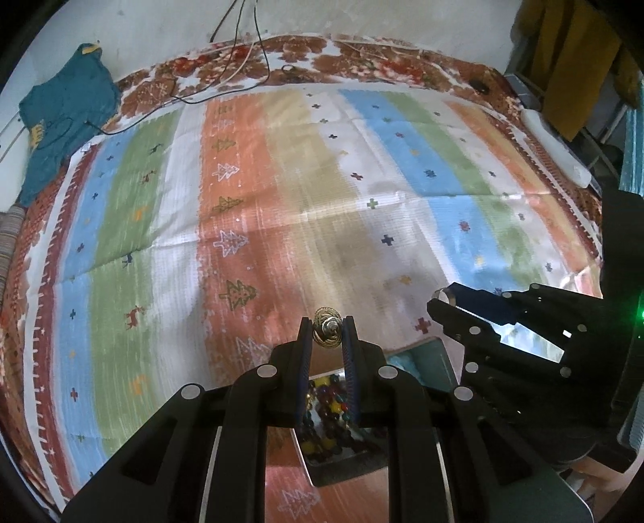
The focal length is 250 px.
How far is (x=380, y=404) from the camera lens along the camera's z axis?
6.6cm

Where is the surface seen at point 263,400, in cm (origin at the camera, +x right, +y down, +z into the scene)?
(-1.9, 4.2, 6.6)

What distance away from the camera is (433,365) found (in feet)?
0.631

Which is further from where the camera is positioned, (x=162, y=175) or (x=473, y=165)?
(x=473, y=165)

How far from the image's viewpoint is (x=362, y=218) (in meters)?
0.317

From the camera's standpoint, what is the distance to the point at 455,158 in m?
0.421

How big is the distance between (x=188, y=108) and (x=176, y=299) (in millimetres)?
453

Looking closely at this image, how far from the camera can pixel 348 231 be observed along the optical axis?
30.7 centimetres

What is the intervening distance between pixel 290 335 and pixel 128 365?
19.6 centimetres

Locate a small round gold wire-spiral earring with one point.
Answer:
(327, 330)

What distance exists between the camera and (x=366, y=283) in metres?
0.280

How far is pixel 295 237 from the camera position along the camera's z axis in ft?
0.974

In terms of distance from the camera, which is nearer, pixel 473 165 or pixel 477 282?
pixel 477 282

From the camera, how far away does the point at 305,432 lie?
191mm

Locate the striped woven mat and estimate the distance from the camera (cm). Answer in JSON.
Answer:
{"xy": [241, 200], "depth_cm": 31.2}

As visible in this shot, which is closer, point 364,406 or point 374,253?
point 364,406

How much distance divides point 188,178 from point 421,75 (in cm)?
78.8

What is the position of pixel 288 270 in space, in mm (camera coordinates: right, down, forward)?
(-42, 6, 277)

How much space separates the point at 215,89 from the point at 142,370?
2.037 feet
